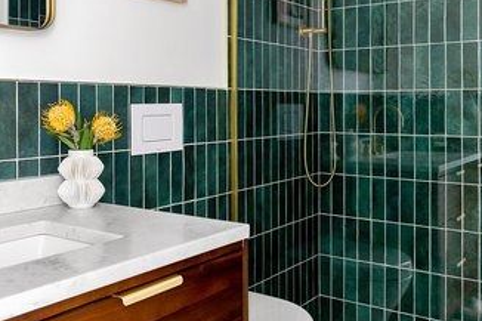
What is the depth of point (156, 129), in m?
1.961
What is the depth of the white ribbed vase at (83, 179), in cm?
157.7
